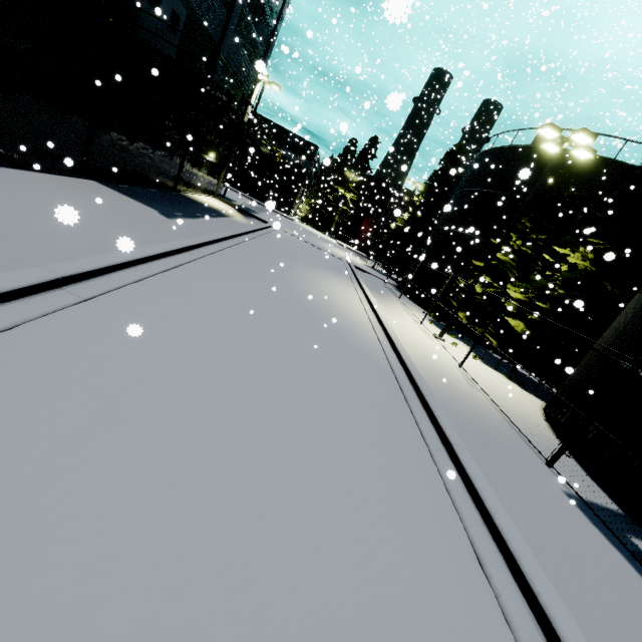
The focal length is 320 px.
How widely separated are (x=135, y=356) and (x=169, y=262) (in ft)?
14.9

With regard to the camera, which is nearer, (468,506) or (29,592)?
(29,592)

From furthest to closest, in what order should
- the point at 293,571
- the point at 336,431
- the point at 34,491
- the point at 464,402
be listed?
the point at 464,402
the point at 336,431
the point at 293,571
the point at 34,491

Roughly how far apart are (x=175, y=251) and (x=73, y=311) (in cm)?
459

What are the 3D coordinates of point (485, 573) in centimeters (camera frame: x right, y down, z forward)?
(202, 311, 395)

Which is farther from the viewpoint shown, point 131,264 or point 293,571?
point 131,264

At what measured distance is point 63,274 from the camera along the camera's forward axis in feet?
16.8

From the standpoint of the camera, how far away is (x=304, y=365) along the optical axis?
6.82m

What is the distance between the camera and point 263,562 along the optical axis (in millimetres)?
2883

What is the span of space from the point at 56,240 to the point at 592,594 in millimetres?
11687

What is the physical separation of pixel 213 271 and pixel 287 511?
771 cm

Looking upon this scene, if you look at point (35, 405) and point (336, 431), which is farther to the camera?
point (336, 431)

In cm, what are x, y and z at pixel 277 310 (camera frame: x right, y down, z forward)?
(-125, -30, 918)

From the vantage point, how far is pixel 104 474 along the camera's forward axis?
2938mm

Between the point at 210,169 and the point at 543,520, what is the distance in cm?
2682

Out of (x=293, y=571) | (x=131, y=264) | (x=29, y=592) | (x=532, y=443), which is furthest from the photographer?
(x=532, y=443)

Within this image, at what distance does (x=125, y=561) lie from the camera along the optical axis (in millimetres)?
2438

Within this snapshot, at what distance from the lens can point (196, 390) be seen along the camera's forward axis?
4523 millimetres

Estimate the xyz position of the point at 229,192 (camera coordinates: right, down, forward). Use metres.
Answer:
(-11.95, -16.78, 41.78)

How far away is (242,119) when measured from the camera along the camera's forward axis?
54.6 ft

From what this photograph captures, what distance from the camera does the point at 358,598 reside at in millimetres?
2996

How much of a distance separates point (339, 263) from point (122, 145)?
1686cm

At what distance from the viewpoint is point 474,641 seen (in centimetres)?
314
